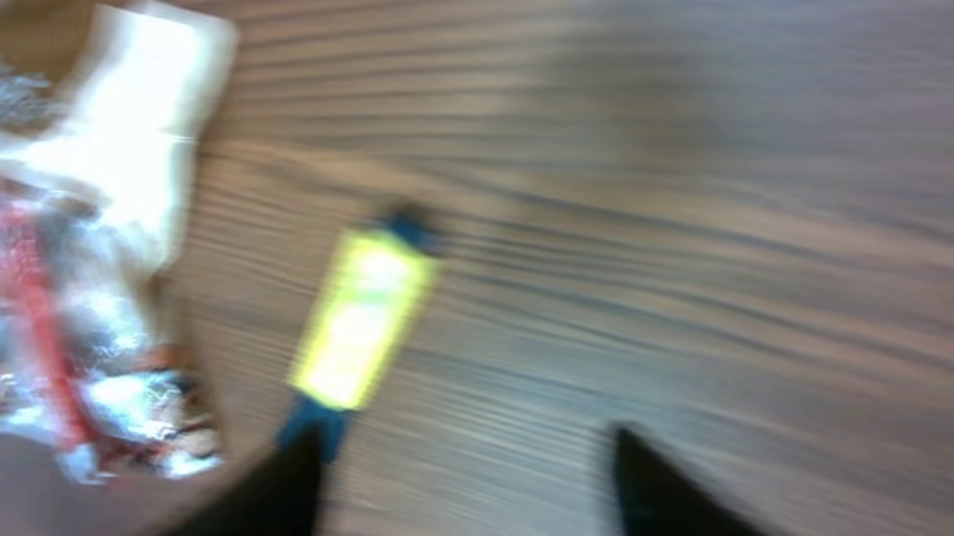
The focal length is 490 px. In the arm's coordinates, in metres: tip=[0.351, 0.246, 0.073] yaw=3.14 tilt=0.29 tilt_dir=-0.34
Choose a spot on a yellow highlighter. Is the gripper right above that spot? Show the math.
Yellow highlighter: at (382, 273)
Going straight down, the gripper lands at: (536, 294)
Error right in the picture ≈ -0.053 m
Error up in the picture ≈ 0.006 m
Picture right, in the arm's axes = (cos(yaw), sin(yaw)) = (cos(3.14), sin(3.14)) = (-1.000, 0.002)
Picture up, in the arm's axes = (-sin(yaw), cos(yaw)) = (-0.002, -1.000)
Move = error right × picture right + error up × picture up = -0.053 × (-1.000, 0.002) + 0.006 × (-0.002, -1.000) = (0.053, -0.006) m
Target = tip + move = (0.351, 0.246) + (0.053, -0.006) = (0.404, 0.240) m
Length of the move = √(0.053² + (-0.006)²) = 0.053 m
Lined up (within 0.02 m)? 0.053 ≥ 0.02, so no
